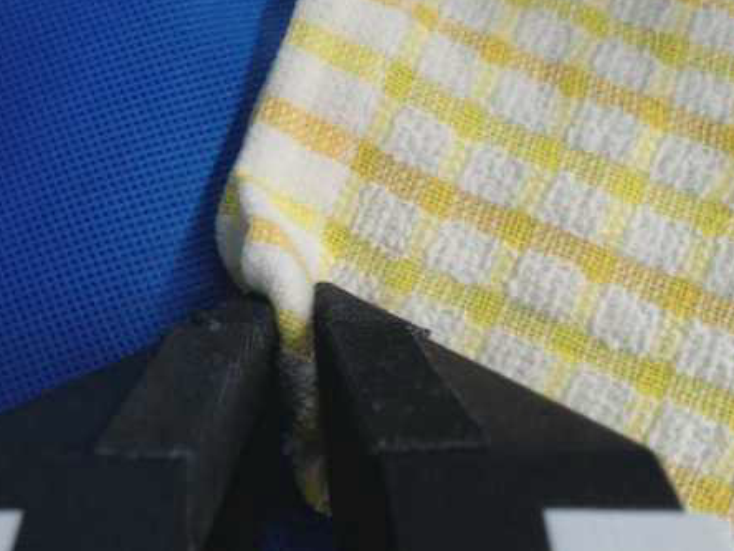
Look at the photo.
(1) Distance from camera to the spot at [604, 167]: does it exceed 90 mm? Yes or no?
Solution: Yes
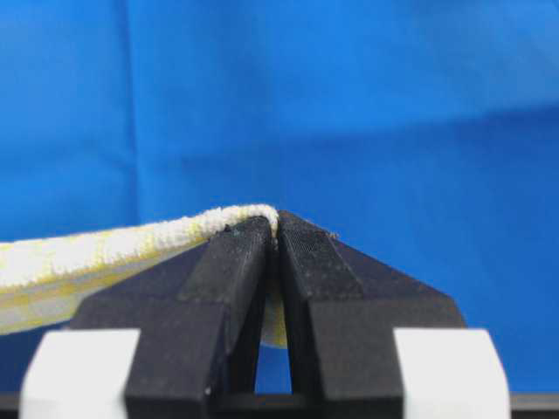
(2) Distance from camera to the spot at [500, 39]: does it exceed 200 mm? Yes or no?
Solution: Yes
